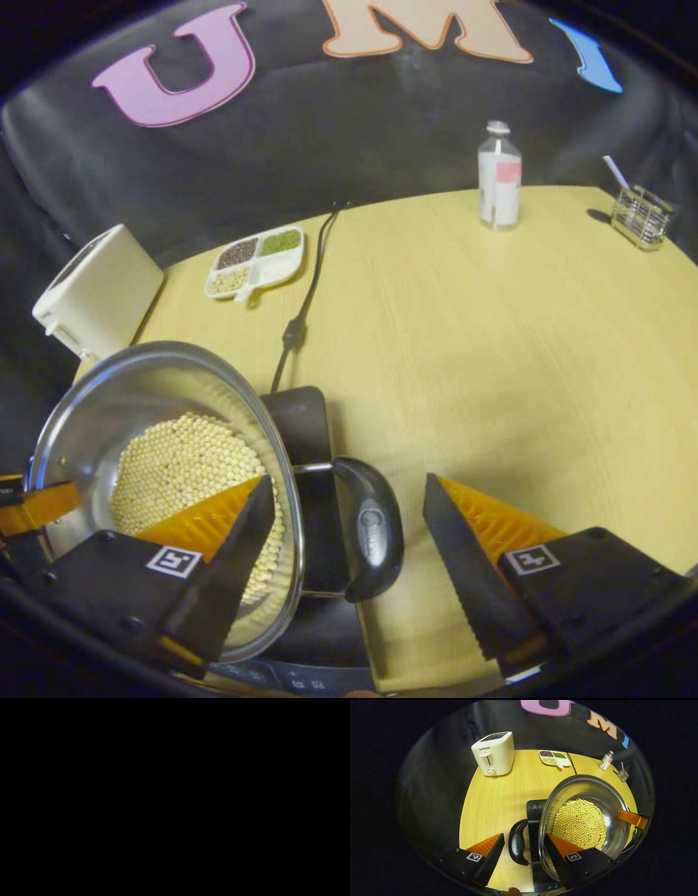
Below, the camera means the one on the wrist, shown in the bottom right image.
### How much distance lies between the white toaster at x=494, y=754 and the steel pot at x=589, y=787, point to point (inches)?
Close to 11.5 in.

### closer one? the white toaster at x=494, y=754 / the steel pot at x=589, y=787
The steel pot sits closer.

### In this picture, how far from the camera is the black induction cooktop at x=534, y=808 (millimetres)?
It's 218 mm away.

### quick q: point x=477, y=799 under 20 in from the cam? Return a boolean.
true

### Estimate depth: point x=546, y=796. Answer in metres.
That's 0.287 m.

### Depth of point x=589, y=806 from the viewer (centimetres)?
Approximately 19.1 cm.

